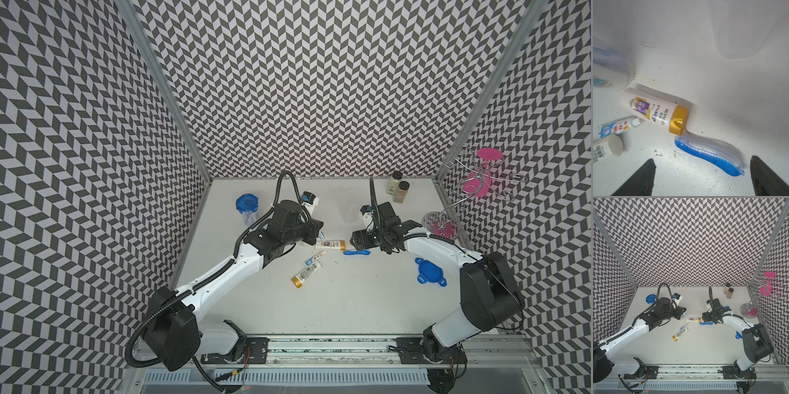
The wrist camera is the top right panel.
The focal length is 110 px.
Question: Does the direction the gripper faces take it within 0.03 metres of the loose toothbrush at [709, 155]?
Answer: no

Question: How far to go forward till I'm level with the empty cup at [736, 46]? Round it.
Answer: About 14 centimetres.

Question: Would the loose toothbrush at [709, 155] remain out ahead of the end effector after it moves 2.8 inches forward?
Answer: no

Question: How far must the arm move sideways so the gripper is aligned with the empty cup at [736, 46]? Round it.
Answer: Maybe 6 centimetres to the right.

